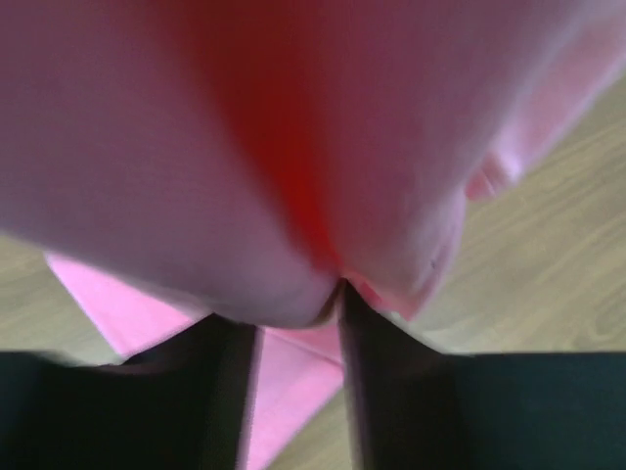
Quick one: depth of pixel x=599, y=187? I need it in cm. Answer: 30.3 centimeters.
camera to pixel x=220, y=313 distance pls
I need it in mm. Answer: 106 millimeters.
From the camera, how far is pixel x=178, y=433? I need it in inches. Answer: 2.4 inches.
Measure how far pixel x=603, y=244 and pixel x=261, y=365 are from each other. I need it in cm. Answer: 27.0 centimeters.
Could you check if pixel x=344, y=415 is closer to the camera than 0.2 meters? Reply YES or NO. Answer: NO.
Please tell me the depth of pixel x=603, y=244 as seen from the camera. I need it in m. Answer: 0.290 meters.
